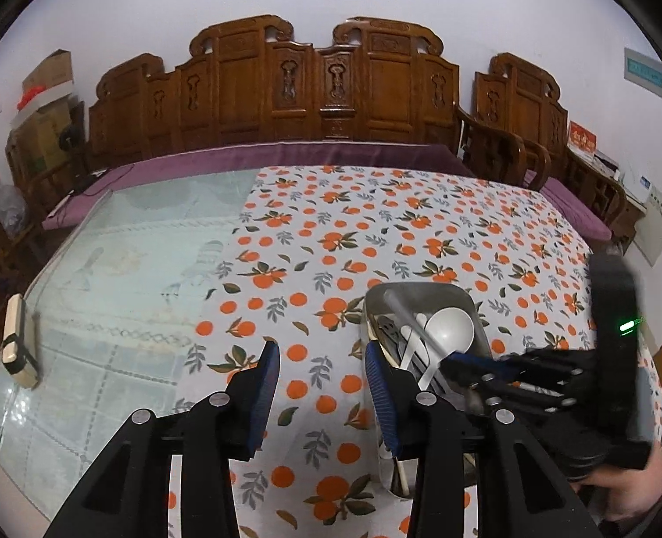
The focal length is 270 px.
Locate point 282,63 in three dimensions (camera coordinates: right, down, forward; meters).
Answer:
(-0.213, -0.952, 0.968)

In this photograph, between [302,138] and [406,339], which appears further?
[302,138]

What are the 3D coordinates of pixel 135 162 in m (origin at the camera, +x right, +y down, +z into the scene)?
(-1.101, -0.624, 1.147)

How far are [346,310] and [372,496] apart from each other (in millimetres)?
209

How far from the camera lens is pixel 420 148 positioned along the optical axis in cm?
109.1

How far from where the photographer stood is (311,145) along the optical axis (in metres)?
1.066

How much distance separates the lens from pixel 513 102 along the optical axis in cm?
98.8

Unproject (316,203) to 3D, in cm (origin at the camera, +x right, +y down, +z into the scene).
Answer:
(-2.7, -12.2, 49.5)

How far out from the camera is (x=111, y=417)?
0.641 ft

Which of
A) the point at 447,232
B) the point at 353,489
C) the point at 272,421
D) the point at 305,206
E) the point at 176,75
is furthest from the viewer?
the point at 176,75

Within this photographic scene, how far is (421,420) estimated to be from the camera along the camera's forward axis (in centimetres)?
6.8

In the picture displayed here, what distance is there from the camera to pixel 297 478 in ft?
0.593

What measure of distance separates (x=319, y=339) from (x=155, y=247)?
1.136 ft

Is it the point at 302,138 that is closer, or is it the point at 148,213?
the point at 148,213

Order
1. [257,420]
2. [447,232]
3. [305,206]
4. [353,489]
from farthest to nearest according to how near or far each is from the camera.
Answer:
1. [305,206]
2. [447,232]
3. [353,489]
4. [257,420]

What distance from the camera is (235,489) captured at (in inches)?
6.54

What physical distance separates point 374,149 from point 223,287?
3.114 feet

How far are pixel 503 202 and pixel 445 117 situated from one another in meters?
0.781

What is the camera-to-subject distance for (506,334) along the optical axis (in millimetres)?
291

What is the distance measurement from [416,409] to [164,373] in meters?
0.289

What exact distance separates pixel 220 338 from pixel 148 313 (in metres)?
0.129

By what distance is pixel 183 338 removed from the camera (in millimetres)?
283

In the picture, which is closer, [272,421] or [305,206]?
[272,421]
